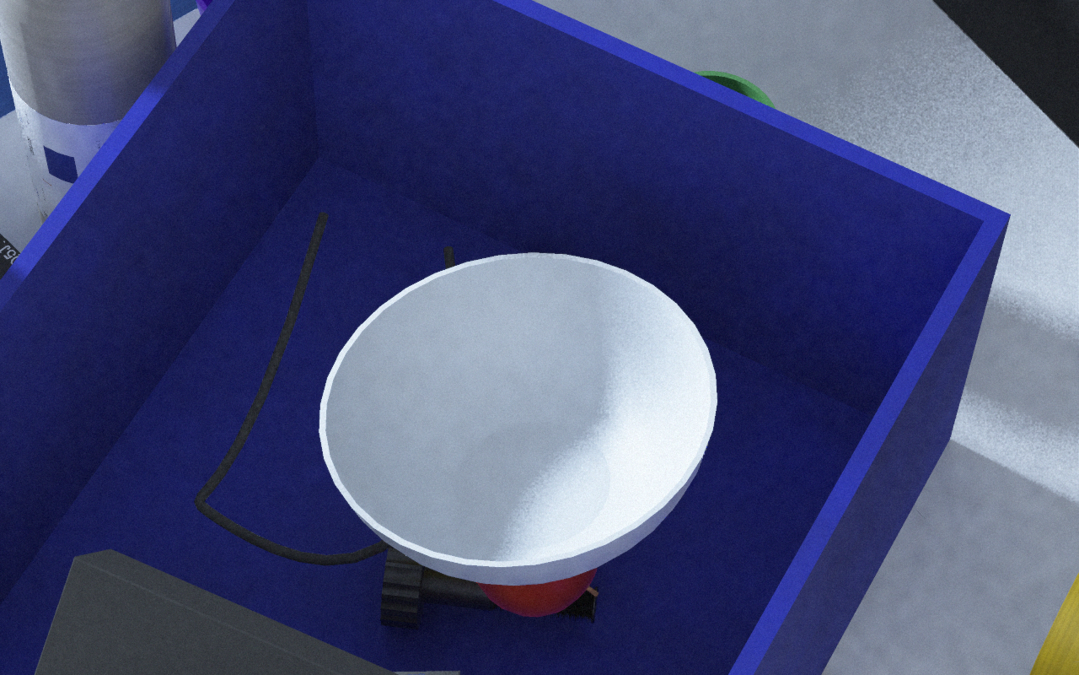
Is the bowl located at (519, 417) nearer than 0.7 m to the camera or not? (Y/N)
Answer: N
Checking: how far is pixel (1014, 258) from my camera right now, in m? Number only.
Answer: 1.71
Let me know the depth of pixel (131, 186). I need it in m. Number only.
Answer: 1.50
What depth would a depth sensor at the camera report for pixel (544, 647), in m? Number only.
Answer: 1.58
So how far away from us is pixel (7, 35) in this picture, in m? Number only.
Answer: 1.52
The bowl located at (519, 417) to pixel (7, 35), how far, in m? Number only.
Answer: 0.32
